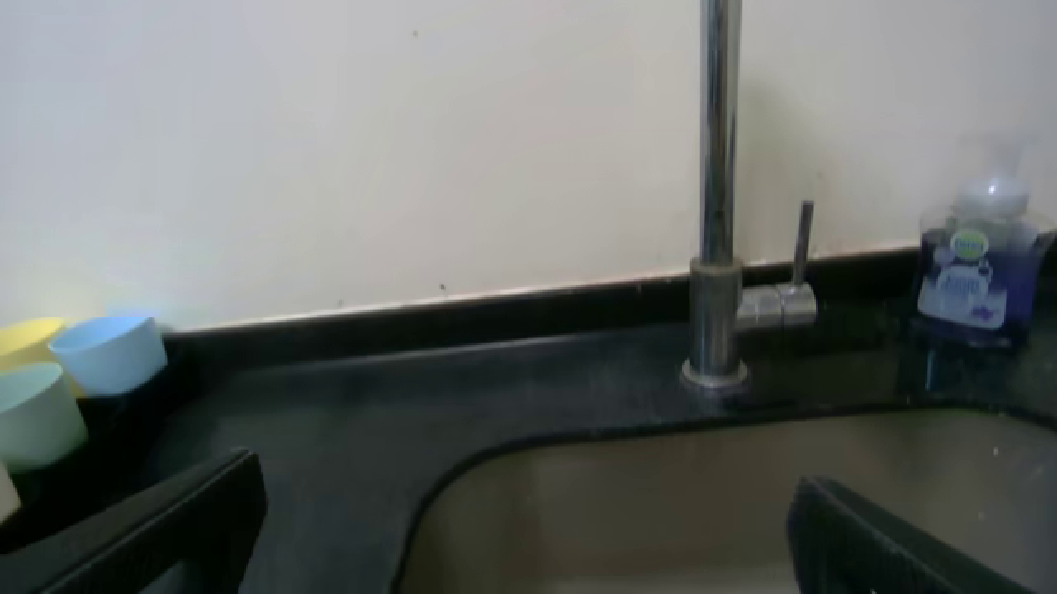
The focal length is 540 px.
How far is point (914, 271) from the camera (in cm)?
50.0
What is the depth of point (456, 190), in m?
0.475
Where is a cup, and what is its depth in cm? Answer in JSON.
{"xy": [108, 348], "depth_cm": 44.9}
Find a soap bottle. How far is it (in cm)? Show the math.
Location: (985, 236)
Edge pixels: (976, 344), (997, 138)
Apparent size = sqrt((997 - 976)^2 + (344 - 138)^2) = 207 px
Actual size ≈ 16.2 cm
Distance from the camera = focal length * actual size / apparent size = 540 * 16.2 / 207 = 42.3 cm
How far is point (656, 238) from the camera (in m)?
0.494
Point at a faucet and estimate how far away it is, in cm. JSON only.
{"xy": [732, 311], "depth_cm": 40.3}
